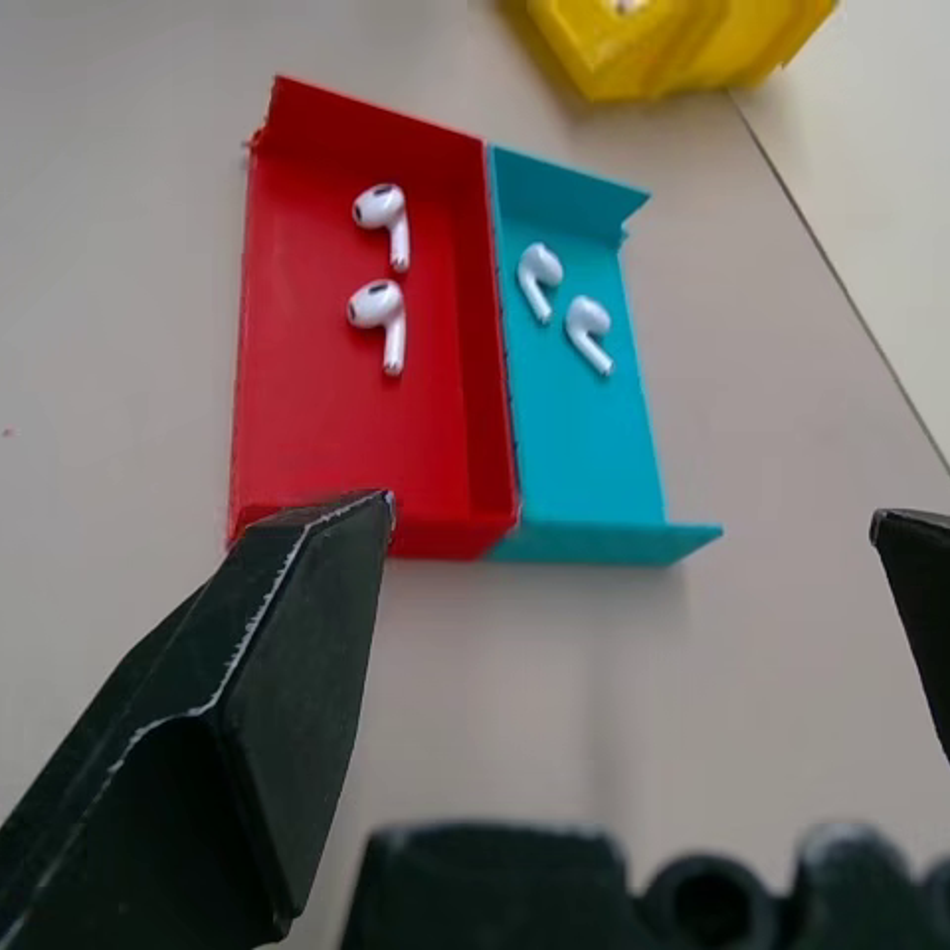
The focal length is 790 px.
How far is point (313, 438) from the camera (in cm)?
23.5
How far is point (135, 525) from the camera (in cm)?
20.4
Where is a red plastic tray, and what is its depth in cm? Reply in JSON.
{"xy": [323, 424], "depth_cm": 23.8}
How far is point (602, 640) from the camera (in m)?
0.252
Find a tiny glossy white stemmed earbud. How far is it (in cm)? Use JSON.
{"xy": [586, 315], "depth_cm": 29.9}
